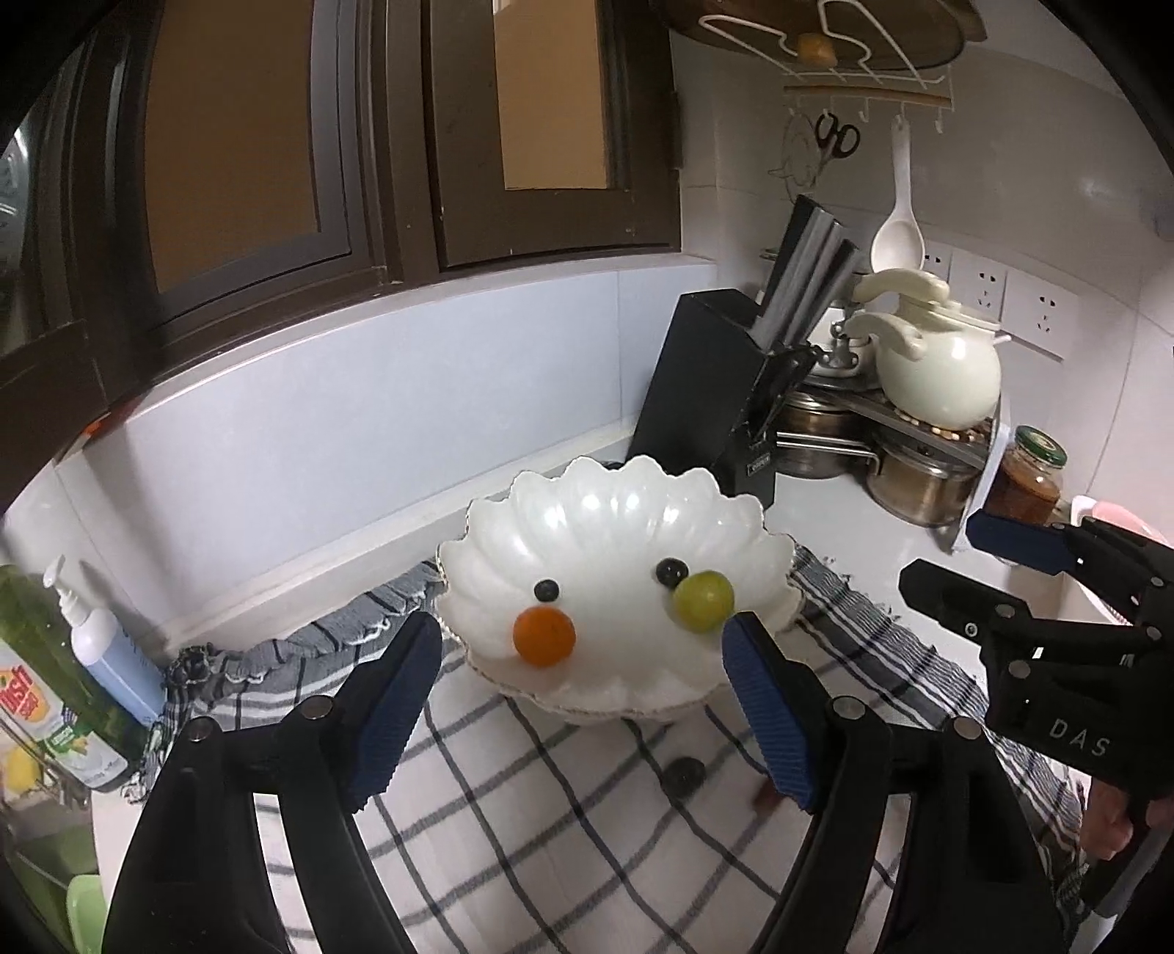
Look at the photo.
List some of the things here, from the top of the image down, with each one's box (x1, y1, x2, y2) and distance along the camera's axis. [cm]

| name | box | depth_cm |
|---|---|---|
| white spoon | [870, 114, 925, 272] | 35.9 |
| white ceramic teapot | [844, 269, 1001, 430] | 32.1 |
| black knife block | [628, 289, 786, 508] | 39.6 |
| stainless steel pot | [774, 390, 875, 479] | 47.6 |
| stainless steel pot | [866, 431, 980, 527] | 41.5 |
| white scalloped bowl | [436, 456, 801, 724] | 43.9 |
| checkered tablecloth | [175, 547, 1080, 954] | 22.8 |
| dark blueberry | [655, 558, 689, 589] | 37.5 |
| green fruit | [672, 570, 734, 633] | 32.2 |
| dark blueberry | [533, 579, 560, 603] | 37.6 |
| orange fruit | [513, 605, 576, 668] | 31.0 |
| dark blueberry | [661, 757, 707, 803] | 23.4 |

